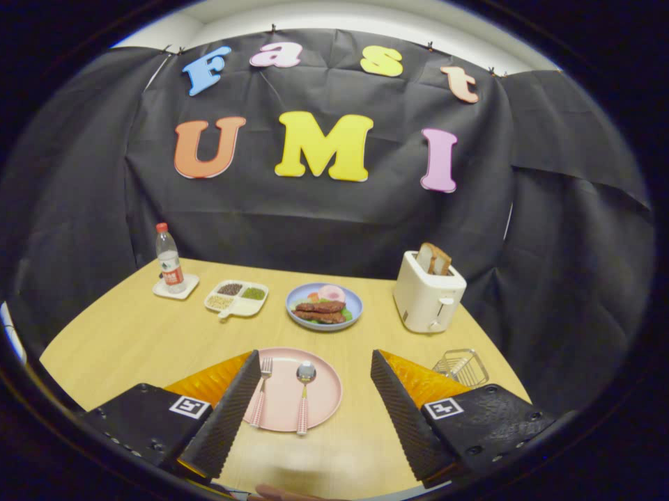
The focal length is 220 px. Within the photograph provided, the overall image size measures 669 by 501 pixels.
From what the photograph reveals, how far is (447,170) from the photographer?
0.78m

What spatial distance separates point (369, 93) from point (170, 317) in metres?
1.10

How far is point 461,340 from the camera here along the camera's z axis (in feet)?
1.55

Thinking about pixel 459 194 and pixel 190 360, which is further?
pixel 459 194

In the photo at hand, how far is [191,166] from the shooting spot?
2.308 ft

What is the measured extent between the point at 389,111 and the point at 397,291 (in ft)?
2.54

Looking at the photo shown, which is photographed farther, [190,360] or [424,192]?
[424,192]

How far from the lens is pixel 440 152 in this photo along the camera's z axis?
2.485 ft

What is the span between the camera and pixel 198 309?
48.7cm

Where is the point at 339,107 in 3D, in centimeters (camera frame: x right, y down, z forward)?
(2.8, -62.9, 68.8)

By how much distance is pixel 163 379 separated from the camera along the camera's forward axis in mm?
252

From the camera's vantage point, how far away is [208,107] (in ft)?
2.03

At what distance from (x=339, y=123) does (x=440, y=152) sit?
0.42 m

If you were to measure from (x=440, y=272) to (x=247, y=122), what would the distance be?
0.89 meters

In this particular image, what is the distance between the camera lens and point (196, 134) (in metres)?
0.66

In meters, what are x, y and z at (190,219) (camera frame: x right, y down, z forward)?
(-0.590, -0.151, 0.779)

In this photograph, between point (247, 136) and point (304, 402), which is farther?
point (247, 136)

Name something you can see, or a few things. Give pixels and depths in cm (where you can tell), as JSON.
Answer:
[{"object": "fork", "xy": [260, 393]}, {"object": "plate", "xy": [291, 396], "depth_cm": 29.7}]
